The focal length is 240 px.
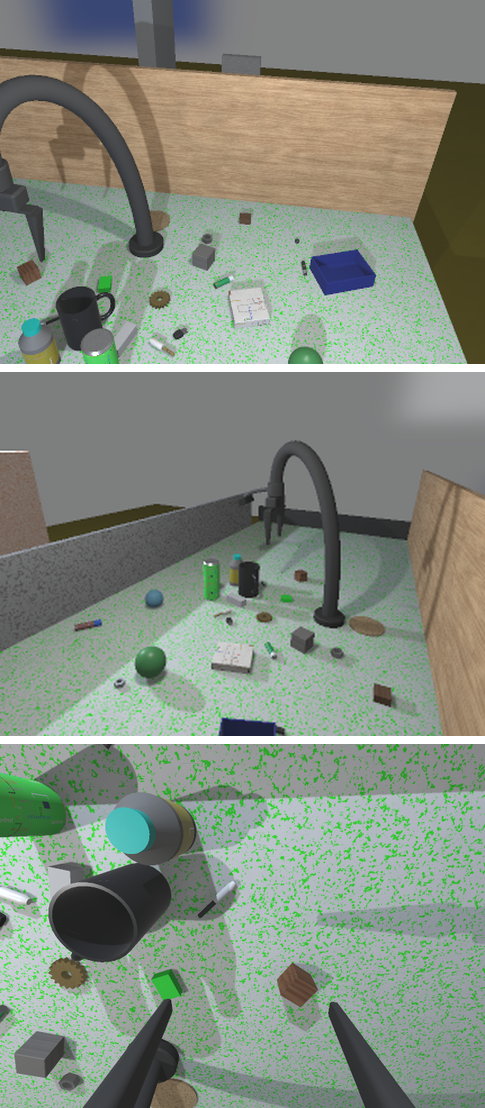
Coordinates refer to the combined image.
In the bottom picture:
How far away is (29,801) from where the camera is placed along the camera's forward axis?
0.696ft

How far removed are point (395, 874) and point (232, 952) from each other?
9.01 inches

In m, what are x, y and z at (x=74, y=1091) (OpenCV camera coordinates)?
(-0.312, 0.308, 0.441)

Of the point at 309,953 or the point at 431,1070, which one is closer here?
the point at 309,953

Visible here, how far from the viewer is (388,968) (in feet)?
1.130

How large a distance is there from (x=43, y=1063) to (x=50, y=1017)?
0.211 feet

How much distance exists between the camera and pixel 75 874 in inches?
10.78

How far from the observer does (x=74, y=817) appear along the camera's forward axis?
0.264 metres

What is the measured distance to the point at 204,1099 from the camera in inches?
17.84

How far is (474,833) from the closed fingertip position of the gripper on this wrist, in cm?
33.1

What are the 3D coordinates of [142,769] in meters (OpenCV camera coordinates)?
(-0.104, -0.163, 0.247)

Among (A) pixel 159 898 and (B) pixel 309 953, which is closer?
(A) pixel 159 898

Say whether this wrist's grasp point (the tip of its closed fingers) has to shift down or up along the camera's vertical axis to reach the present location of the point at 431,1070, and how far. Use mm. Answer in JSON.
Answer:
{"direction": "down", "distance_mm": 210}

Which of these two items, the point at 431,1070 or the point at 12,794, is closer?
the point at 12,794

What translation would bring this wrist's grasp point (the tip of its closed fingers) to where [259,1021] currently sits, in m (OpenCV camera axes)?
(0.023, 0.101, 0.223)

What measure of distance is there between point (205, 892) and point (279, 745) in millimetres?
174

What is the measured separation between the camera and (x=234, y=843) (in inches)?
10.87

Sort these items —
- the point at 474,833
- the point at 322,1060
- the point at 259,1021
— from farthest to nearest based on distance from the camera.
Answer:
the point at 322,1060
the point at 259,1021
the point at 474,833

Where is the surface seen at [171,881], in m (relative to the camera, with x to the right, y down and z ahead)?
(-0.088, -0.055, 0.292)

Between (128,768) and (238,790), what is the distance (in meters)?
0.117

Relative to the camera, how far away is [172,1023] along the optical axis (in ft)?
1.246

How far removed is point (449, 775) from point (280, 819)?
0.182 metres

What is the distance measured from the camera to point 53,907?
0.193 m

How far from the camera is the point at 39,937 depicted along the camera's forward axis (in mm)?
320

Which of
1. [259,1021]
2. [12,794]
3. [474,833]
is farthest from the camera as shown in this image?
[259,1021]

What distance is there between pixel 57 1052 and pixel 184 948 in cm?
28.0

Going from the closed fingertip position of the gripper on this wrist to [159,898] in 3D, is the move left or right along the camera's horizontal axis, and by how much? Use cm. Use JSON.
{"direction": "left", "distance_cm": 9.4}
